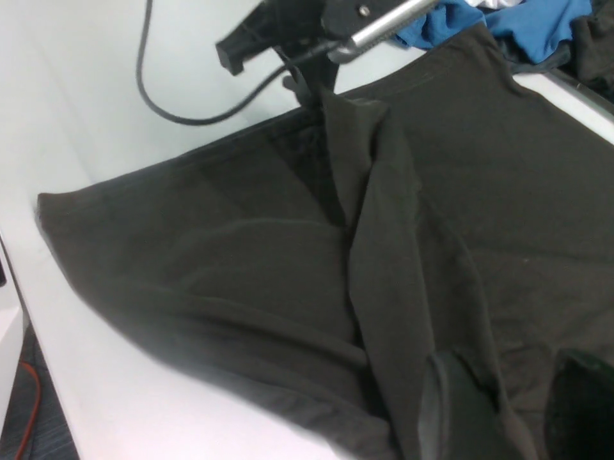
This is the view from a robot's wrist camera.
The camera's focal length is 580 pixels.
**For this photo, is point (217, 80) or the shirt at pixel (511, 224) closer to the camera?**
the shirt at pixel (511, 224)

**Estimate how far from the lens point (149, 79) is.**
about 24.5 inches

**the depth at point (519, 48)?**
about 24.9 inches

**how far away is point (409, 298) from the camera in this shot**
about 17.2 inches

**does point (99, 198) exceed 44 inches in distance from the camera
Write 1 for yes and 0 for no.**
0

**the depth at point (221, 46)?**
about 16.5 inches

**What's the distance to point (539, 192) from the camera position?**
about 20.5 inches

